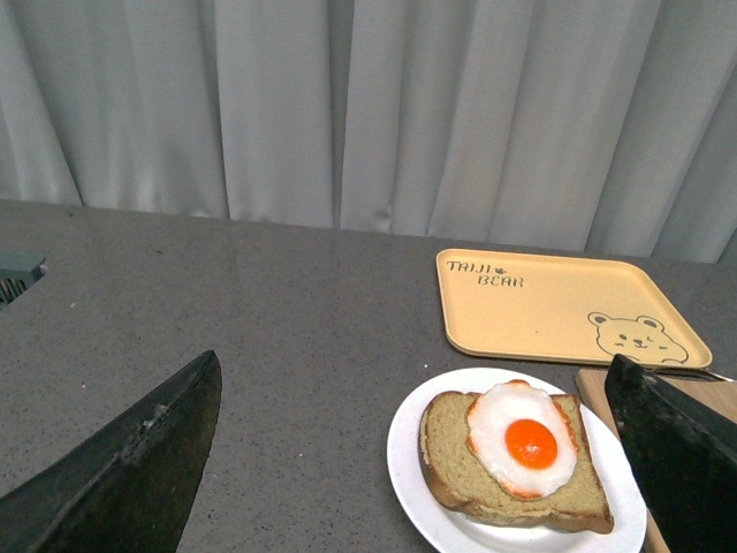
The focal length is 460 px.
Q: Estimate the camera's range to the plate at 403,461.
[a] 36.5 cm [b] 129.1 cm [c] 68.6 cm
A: [a]
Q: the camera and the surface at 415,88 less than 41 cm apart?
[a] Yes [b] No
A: [b]
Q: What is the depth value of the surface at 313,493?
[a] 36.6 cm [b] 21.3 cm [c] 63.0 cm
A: [a]
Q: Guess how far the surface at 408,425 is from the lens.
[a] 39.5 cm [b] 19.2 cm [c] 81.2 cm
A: [a]
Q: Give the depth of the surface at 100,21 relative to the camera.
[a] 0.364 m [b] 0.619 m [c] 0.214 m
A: [b]
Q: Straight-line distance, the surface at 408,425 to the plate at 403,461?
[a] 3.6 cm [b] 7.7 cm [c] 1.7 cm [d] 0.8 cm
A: [a]
